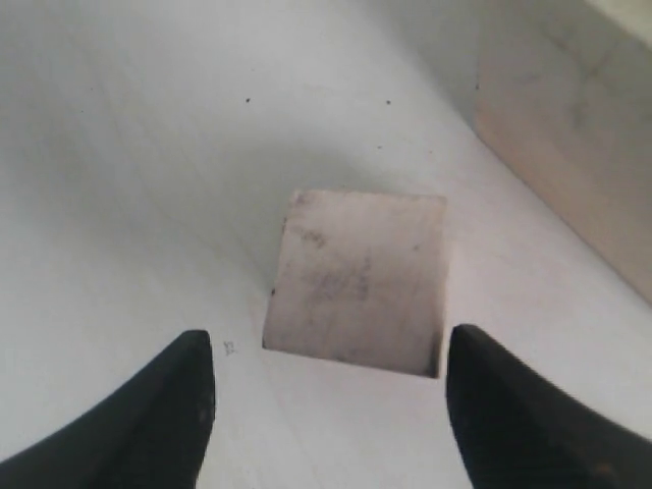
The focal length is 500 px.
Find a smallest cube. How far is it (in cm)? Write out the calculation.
Pixel: (359, 295)
Endpoints: (349, 363), (370, 193)
Apparent size = sqrt((370 - 349)^2 + (363 - 193)^2) = 171 px
Real size ≈ 3.9 cm
Depth = focal length * real size / apparent size = 500 * 3.9 / 171 = 11.4 cm
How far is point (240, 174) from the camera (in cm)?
17.6
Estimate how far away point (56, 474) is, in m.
0.064
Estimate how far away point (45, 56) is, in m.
0.219
